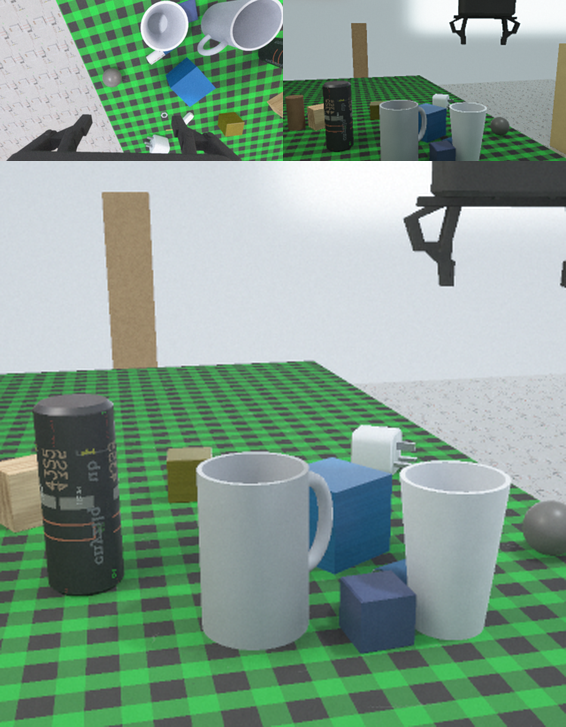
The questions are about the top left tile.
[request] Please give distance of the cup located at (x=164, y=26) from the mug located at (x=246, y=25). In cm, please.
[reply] About 14.5 cm, straight-line.
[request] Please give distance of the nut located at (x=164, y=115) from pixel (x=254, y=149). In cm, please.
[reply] About 32.2 cm, straight-line.
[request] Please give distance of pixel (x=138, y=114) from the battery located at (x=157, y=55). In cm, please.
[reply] About 17.6 cm, straight-line.
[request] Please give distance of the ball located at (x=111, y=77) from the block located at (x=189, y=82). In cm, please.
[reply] About 15.6 cm, straight-line.
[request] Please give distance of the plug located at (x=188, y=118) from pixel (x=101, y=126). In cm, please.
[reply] About 124.6 cm, straight-line.
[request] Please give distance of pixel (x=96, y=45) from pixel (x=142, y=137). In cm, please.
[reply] About 29.0 cm, straight-line.
